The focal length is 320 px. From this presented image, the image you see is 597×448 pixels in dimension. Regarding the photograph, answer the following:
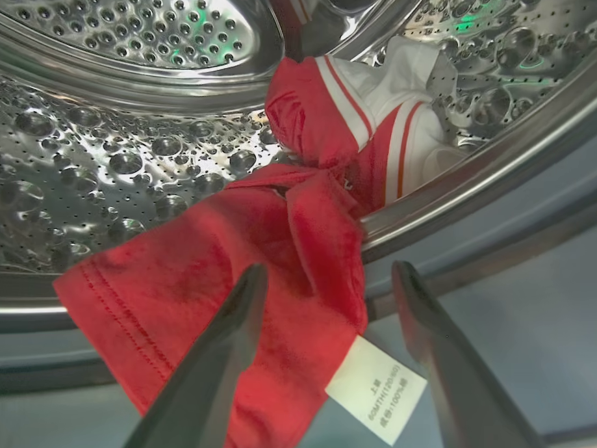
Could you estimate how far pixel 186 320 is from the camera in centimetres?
11.9

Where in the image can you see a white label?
(375, 390)

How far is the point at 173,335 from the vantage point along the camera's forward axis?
117 millimetres

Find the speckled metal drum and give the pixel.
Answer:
(74,149)

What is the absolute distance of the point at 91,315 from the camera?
11.9 centimetres

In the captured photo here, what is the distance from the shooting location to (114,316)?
118 millimetres

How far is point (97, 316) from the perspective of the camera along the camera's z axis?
118 mm
